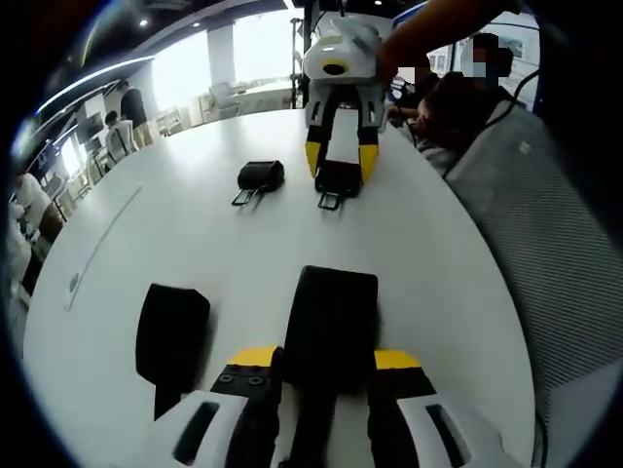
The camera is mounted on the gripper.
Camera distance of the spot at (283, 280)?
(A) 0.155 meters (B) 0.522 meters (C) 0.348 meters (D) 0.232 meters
(A) 0.155 meters
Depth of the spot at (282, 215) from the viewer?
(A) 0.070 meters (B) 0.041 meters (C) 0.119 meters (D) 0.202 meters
(D) 0.202 meters
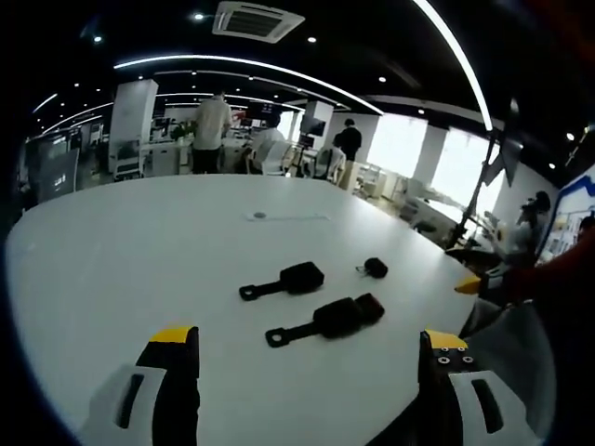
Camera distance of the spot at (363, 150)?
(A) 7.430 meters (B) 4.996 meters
(B) 4.996 meters
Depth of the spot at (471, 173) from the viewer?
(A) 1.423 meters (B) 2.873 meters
(B) 2.873 meters
